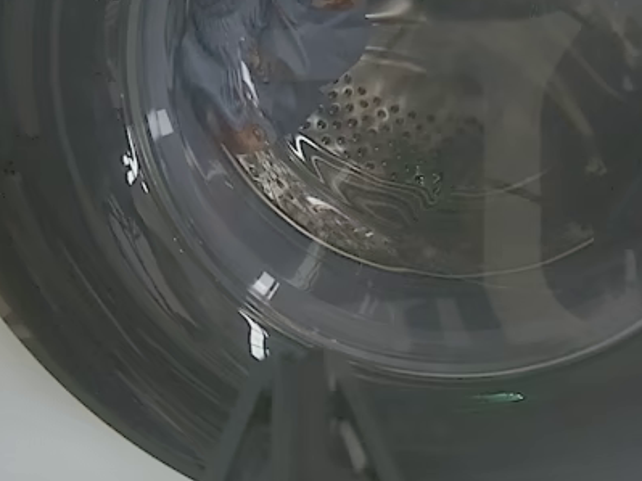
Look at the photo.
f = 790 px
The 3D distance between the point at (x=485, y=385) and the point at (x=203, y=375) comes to 5in.
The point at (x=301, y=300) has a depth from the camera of 16in.
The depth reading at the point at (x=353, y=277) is 16in.
